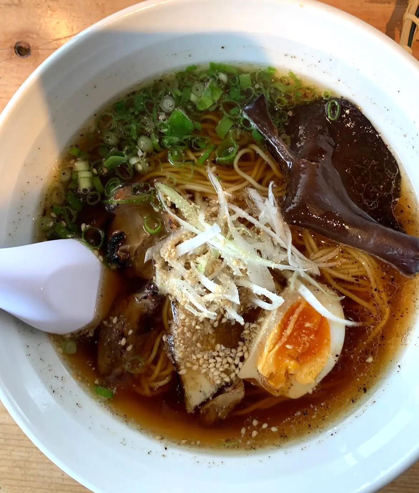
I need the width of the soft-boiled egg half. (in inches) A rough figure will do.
The soft-boiled egg half: about 2 in.
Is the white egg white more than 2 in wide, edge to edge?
no
